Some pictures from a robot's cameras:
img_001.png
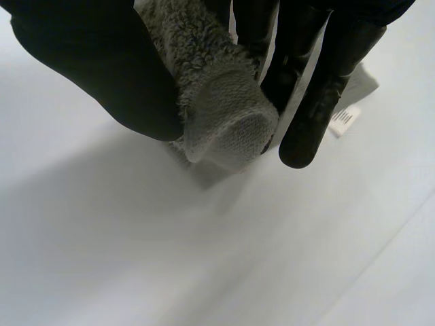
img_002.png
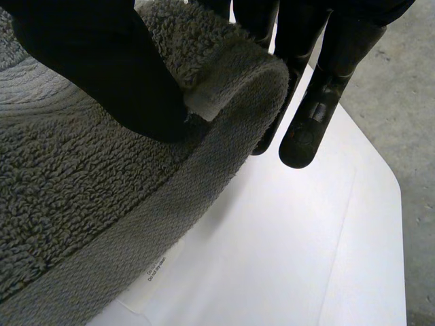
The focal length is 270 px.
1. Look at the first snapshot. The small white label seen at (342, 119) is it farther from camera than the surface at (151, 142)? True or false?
True
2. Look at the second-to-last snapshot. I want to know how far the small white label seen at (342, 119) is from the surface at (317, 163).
6.7 centimetres
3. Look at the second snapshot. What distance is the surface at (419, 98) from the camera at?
48.2 centimetres
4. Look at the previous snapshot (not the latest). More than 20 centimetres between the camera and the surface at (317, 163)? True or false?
True
